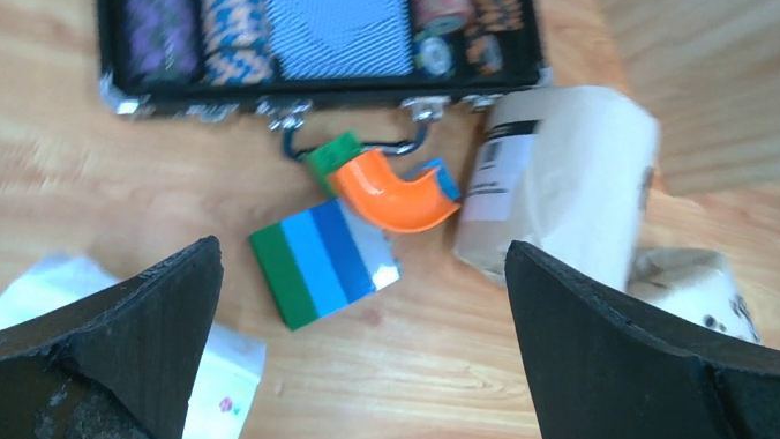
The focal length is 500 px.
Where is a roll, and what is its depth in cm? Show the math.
Position in the image: (561, 179)
Edges: (474, 167), (642, 207)
Size in the image = √((642 − 474)² + (207 − 167)²) = 173 px
Actual size ≈ 10.4 cm
Depth = focal length × actual size / size in the image = 500 × 10.4 / 173 = 30.1 cm
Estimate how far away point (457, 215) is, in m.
0.372
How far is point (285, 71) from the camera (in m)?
0.323
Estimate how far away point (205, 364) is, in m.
0.224
